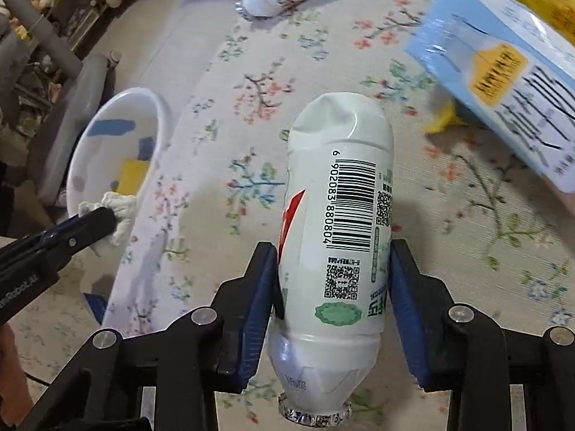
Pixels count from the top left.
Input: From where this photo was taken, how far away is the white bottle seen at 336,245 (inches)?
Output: 4.0 inches
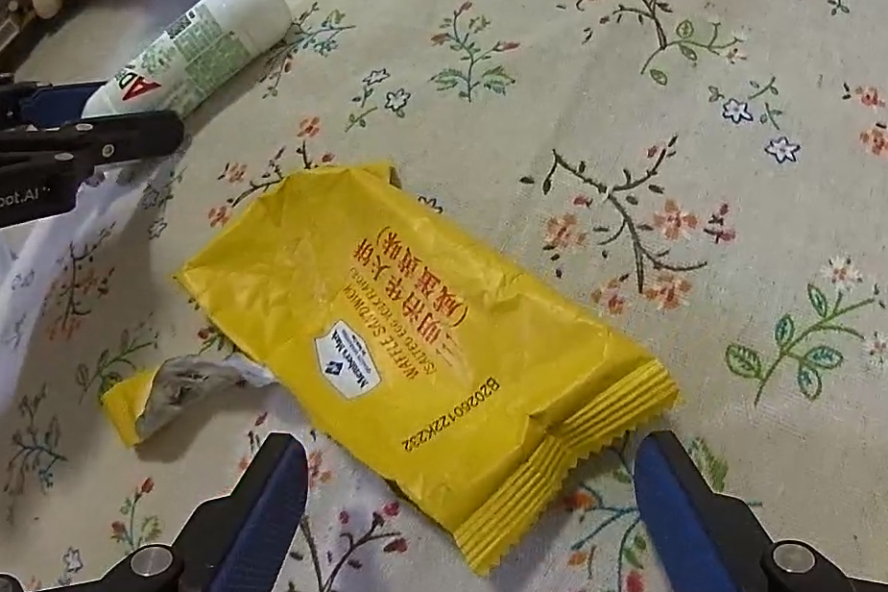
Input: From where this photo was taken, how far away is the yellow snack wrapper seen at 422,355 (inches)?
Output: 5.1 inches
